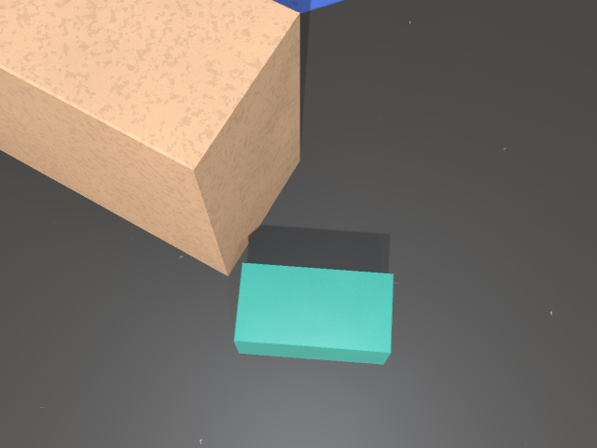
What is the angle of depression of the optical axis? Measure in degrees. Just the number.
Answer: 70
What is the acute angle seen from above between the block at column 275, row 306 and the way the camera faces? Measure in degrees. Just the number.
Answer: 85
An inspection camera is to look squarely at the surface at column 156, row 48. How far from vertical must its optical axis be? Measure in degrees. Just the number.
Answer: 0
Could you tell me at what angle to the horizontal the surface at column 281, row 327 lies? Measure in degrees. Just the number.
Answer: 0
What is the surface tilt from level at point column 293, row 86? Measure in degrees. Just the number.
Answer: 90
